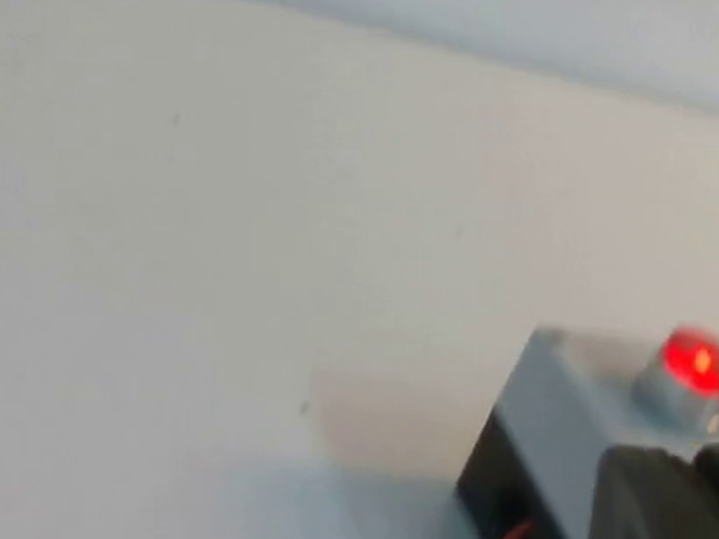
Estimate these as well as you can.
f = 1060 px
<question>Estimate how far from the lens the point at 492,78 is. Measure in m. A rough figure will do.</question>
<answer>0.79</answer>
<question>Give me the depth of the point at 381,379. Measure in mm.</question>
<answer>439</answer>
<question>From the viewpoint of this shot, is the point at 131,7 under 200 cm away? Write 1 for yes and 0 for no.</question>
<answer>1</answer>
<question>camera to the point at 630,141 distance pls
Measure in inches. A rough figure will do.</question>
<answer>30</answer>
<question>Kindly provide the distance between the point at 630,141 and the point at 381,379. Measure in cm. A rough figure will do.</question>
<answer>39</answer>
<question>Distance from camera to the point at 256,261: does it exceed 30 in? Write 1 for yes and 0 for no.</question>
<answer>0</answer>
